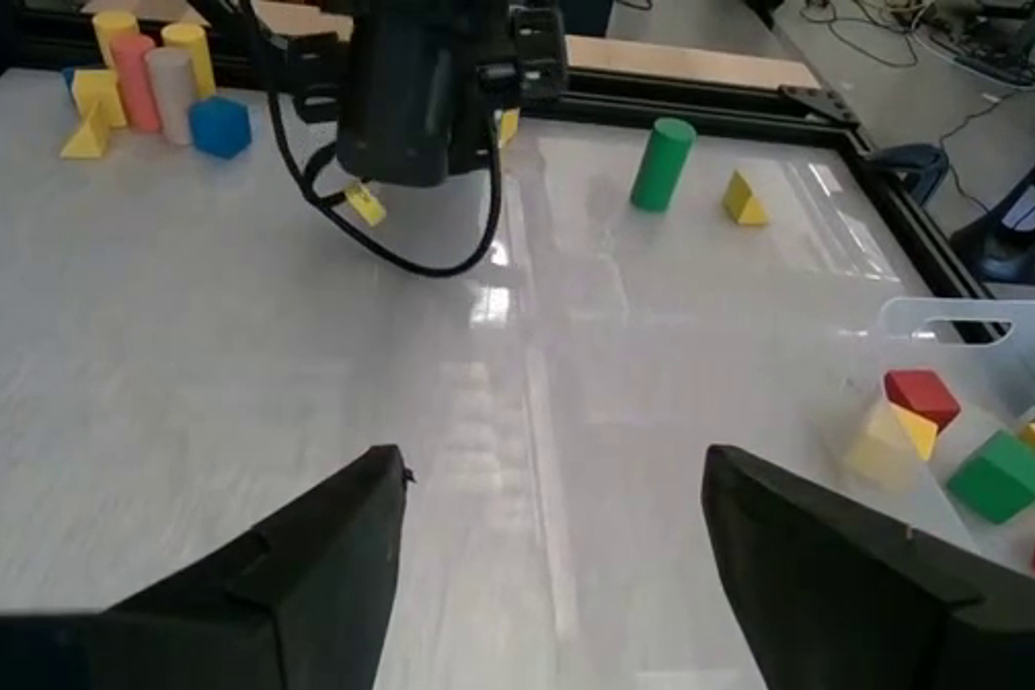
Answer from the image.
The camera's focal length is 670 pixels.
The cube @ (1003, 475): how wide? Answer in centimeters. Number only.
4.2

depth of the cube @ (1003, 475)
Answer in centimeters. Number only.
34.0

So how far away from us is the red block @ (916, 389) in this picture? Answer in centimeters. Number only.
36.4

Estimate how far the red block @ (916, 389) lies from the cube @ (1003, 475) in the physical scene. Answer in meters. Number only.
0.058

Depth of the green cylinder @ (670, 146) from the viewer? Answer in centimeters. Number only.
47.9

